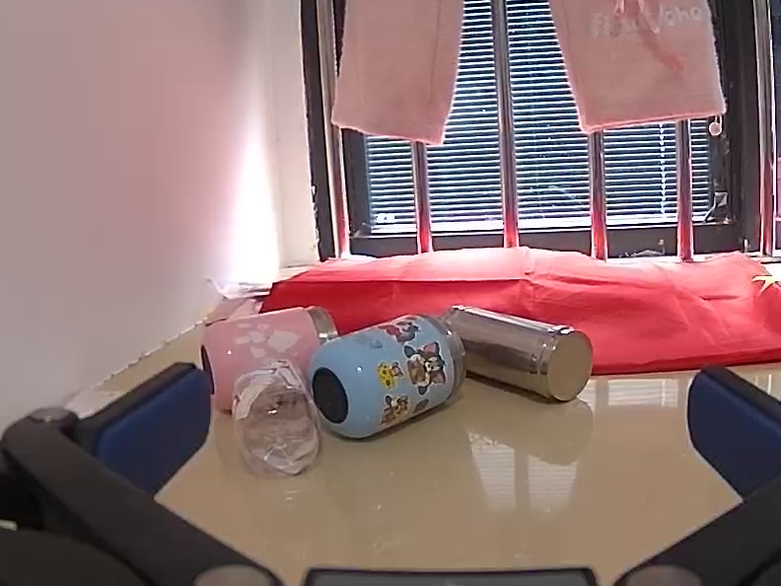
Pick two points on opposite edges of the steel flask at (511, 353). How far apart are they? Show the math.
Actual size: about 6.1 cm
Opposite edges: (504, 385), (519, 318)
Apparent size = sqrt((519 - 504)^2 + (385 - 318)^2) = 69 px
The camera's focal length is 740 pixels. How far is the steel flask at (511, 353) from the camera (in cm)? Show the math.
Distance = focal length * actual size / apparent size = 740 * 6.1 / 69 = 65.4 cm
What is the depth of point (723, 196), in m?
1.116
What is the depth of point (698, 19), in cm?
91.6
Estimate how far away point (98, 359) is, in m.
0.697
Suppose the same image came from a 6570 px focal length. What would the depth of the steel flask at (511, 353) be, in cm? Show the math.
Distance = focal length * actual size / apparent size = 6570 * 6.1 / 69 = 580.8 cm
